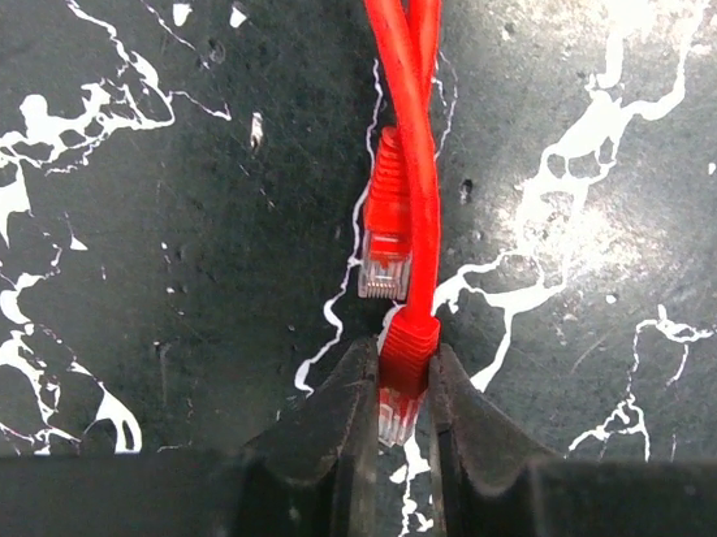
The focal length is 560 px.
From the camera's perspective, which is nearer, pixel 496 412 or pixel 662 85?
pixel 496 412

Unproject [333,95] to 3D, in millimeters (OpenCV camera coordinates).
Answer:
(-5, -39, 129)

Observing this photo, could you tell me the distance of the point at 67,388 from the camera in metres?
0.169

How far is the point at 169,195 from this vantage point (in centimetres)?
14.2

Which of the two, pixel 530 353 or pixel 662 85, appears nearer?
pixel 662 85

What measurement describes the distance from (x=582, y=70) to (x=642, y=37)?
14 millimetres

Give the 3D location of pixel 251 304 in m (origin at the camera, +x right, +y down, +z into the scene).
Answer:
(-0.028, 0.010, 0.152)

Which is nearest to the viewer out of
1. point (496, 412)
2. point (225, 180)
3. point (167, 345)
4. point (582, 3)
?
point (496, 412)

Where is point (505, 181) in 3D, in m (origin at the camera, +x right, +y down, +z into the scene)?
(0.035, -0.021, 0.133)

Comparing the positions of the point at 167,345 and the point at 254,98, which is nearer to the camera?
the point at 254,98

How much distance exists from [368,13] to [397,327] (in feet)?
0.227

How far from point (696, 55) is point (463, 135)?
54 mm

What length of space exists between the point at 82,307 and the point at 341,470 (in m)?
0.114

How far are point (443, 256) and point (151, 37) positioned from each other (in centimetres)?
8.3

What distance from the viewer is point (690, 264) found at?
13.6cm

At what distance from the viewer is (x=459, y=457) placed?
2.89 inches

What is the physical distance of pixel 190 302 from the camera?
154 millimetres

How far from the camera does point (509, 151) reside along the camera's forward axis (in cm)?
13.0

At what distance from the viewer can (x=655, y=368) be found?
0.489 feet

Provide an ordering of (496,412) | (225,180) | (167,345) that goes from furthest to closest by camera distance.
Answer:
(167,345)
(225,180)
(496,412)

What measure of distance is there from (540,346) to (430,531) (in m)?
0.077

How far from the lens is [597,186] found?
0.131 meters

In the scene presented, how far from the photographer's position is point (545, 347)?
0.491 ft
